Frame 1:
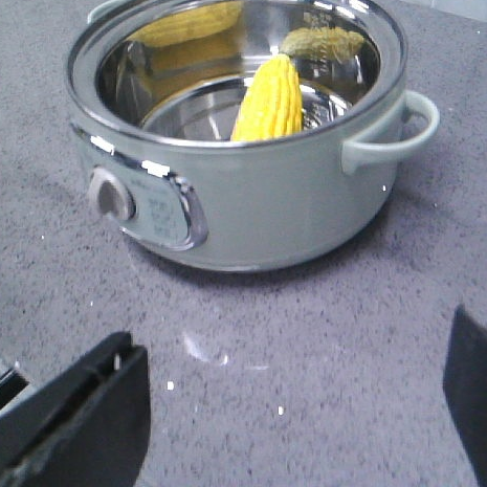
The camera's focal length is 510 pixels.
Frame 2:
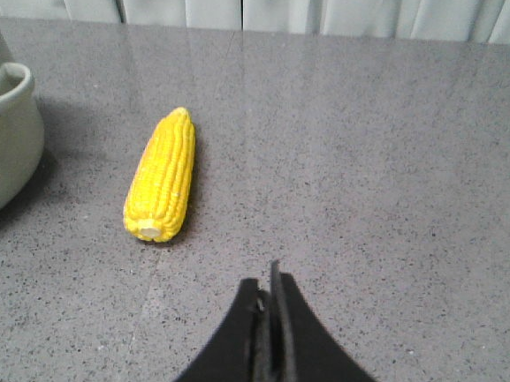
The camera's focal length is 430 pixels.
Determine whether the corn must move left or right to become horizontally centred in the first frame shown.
left
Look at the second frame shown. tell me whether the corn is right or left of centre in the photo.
left
